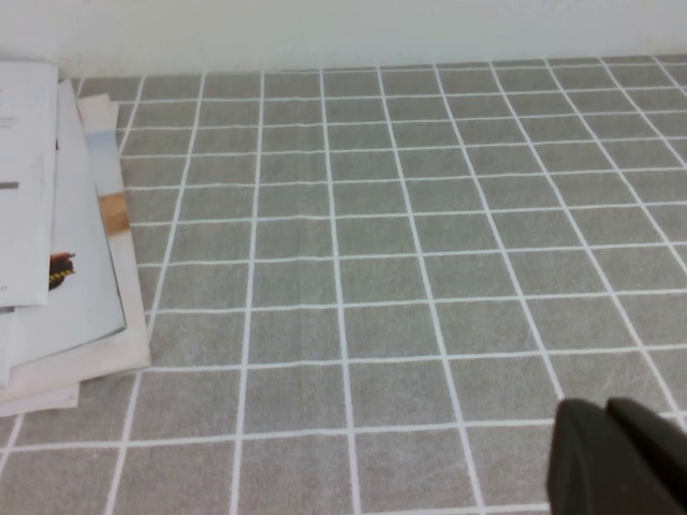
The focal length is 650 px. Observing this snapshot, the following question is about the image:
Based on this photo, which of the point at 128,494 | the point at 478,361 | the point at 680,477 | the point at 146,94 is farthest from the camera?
the point at 146,94

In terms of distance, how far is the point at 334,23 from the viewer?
0.507 metres

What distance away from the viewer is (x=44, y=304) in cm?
32.2

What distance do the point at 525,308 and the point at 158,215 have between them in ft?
0.713

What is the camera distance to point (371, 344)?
0.316 meters

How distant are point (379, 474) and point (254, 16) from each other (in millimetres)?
369

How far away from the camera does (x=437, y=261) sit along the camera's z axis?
1.185ft

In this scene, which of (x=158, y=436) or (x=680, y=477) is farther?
(x=158, y=436)

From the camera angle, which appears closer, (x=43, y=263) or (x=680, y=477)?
(x=680, y=477)

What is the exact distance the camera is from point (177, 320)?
327mm

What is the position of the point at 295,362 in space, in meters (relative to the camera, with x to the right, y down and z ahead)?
(-0.022, 0.043, 0.308)

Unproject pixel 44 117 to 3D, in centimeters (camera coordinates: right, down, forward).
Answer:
(-20.1, -10.5, 44.6)

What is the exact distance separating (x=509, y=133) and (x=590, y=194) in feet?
0.266

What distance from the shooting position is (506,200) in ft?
1.322

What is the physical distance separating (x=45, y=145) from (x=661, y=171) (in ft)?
1.310

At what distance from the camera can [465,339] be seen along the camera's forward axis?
0.319 metres

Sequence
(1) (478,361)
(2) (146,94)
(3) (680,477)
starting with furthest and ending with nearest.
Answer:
(2) (146,94) → (1) (478,361) → (3) (680,477)

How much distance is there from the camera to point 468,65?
535 mm

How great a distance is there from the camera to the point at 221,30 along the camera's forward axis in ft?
1.648

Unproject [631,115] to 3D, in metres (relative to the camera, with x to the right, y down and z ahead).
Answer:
(0.213, -0.115, 0.483)

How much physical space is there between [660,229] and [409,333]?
6.86 inches

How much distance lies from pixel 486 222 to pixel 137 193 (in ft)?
0.701

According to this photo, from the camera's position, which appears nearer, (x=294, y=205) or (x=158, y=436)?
(x=158, y=436)
